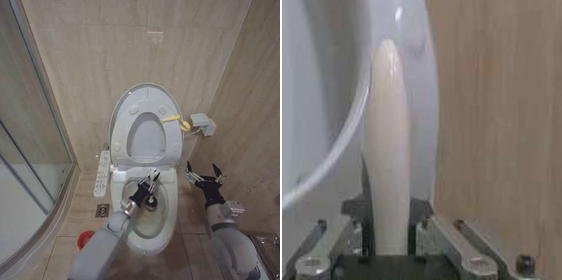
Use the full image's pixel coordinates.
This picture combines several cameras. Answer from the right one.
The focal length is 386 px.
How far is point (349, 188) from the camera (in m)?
0.286
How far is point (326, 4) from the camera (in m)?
0.398
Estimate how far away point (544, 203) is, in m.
0.566
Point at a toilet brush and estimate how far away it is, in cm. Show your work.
Pixel: (387, 134)
Opposite edges: (364, 147), (410, 147)
Size in the image = 410 - 364 = 46 px
Physical size ~ 2.1 cm
Distance = focal length * physical size / size in the image = 386 * 2.1 / 46 = 17.6 cm
